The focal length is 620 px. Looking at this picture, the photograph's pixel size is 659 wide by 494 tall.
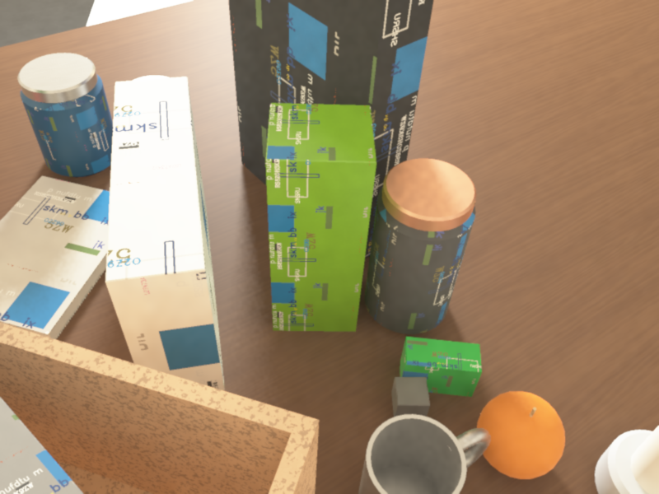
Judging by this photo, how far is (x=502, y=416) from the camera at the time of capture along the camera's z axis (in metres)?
0.45

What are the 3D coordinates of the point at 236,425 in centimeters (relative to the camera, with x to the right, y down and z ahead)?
(-5.0, 9.5, 32.9)

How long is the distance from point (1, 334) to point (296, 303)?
24.2 centimetres

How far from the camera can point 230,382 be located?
1.723ft

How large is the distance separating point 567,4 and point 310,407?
33.59 inches

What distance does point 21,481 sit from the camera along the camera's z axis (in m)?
0.23

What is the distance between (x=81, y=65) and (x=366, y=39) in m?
0.35

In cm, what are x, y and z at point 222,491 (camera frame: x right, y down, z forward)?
(-7.1, 16.1, 40.8)

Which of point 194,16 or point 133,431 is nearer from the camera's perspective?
point 133,431

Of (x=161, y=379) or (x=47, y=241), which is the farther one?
(x=47, y=241)

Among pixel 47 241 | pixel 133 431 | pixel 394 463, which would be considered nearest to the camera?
pixel 133 431

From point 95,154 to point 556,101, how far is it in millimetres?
591

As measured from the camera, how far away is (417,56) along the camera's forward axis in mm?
482

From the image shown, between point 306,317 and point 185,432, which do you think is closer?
point 185,432

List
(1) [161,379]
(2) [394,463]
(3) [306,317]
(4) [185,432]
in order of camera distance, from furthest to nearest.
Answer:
1. (3) [306,317]
2. (2) [394,463]
3. (4) [185,432]
4. (1) [161,379]

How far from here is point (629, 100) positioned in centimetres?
84.4

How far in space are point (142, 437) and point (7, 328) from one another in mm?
103

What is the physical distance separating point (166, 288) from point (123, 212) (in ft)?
0.22

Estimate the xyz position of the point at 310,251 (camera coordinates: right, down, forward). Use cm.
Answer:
(-1.5, 0.4, 48.4)

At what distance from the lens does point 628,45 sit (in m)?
0.95

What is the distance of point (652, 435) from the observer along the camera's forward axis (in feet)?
1.41

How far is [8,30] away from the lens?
87.41 inches

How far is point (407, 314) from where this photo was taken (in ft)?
1.76
